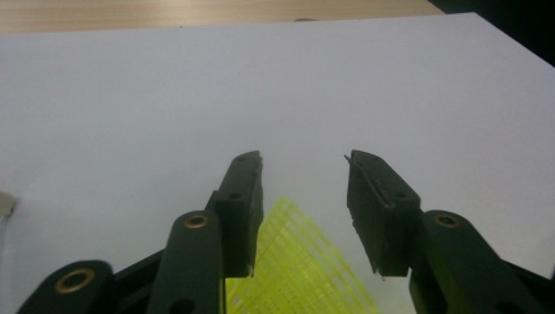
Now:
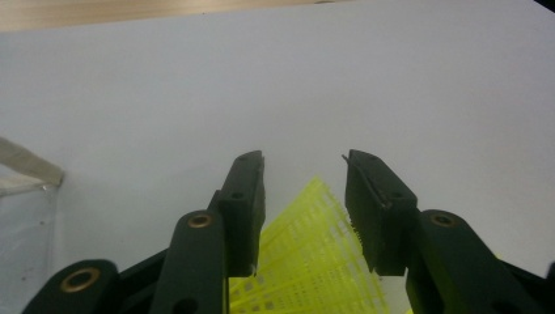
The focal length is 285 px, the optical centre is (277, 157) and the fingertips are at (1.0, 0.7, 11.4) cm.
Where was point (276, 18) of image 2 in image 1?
[265, 32]
